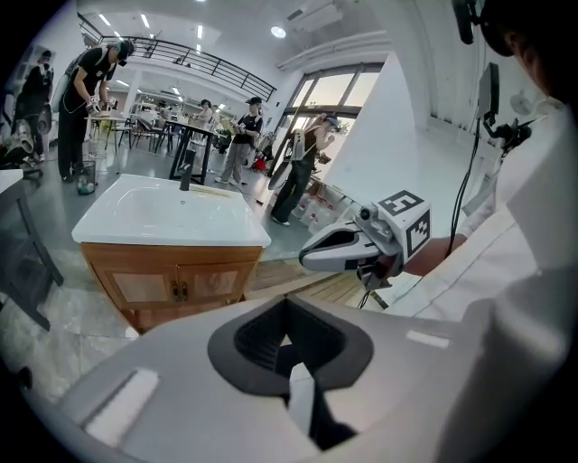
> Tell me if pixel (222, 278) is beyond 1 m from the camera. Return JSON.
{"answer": false}
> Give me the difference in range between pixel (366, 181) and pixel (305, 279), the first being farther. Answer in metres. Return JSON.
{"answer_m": 0.73}
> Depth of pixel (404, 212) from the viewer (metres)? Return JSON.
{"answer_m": 0.15}
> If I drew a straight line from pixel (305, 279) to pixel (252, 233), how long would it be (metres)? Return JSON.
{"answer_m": 0.98}
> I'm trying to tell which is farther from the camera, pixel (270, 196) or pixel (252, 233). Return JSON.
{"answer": "pixel (270, 196)"}
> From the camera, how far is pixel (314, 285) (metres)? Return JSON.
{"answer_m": 1.36}
